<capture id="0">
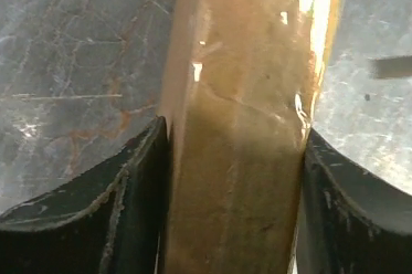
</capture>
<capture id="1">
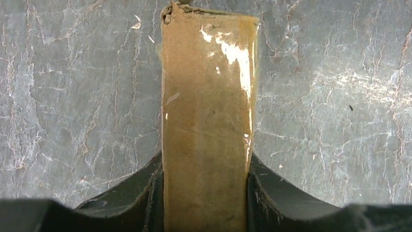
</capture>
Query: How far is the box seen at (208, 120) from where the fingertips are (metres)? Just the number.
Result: 0.053
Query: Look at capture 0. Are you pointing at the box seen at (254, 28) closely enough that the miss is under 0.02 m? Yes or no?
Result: no
